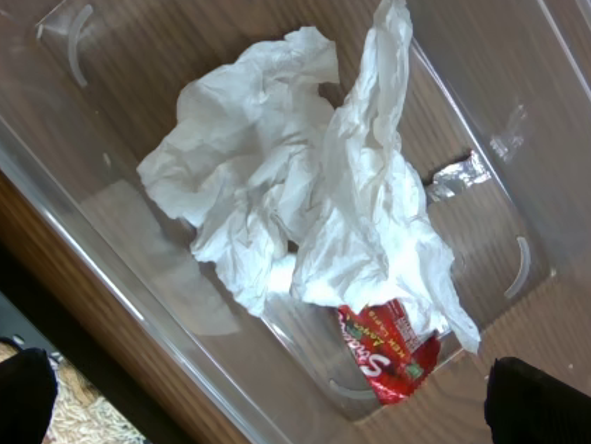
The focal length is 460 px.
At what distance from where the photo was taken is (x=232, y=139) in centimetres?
22.6

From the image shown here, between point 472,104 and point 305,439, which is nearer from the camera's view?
point 472,104

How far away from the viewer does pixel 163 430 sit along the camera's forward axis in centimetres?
26.3

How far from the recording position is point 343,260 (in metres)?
0.190

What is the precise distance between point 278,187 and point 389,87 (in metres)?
0.064

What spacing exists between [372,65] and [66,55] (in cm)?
15.2

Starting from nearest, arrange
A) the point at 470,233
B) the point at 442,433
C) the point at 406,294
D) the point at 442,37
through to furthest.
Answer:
1. the point at 406,294
2. the point at 442,37
3. the point at 470,233
4. the point at 442,433

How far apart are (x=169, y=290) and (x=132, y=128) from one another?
3.51 inches

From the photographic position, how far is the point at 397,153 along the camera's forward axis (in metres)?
0.180

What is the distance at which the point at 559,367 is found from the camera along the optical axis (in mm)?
310

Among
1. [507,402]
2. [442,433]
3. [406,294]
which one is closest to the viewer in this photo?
[507,402]

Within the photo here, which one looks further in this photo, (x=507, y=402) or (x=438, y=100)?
(x=438, y=100)

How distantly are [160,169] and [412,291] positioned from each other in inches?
5.25

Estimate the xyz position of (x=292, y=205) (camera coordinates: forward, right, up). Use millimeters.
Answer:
(206, -2, 7)

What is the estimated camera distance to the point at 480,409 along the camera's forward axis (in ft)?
1.011

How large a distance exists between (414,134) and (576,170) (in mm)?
82

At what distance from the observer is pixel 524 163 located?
0.872ft

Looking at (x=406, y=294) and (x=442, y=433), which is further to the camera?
(x=442, y=433)

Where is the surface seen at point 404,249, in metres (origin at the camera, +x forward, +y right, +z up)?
(0.194, 0.045, -0.011)

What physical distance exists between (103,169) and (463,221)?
0.205m

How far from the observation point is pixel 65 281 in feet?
0.789

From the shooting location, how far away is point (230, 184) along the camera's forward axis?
0.718ft

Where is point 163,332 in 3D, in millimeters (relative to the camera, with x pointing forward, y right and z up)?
(171, -50, -42)
